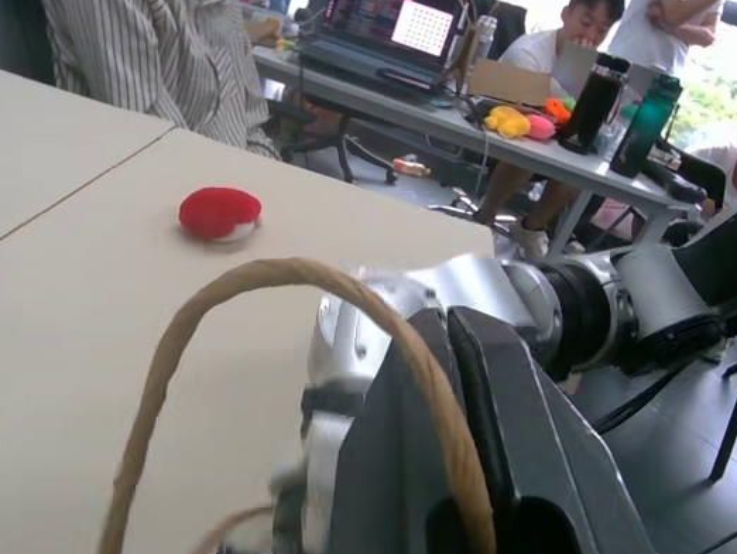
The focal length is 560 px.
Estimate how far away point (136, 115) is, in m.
0.70
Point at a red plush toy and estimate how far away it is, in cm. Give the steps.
Pixel: (216, 214)
Edge pixels: (180, 215), (259, 215)
Size in pixels = 259 − 180 = 79 px
Actual size ≈ 6.7 cm
Depth = focal length × actual size / size in pixels = 560 × 6.7 / 79 = 47.5 cm
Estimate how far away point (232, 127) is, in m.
1.11
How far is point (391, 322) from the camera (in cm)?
7.2
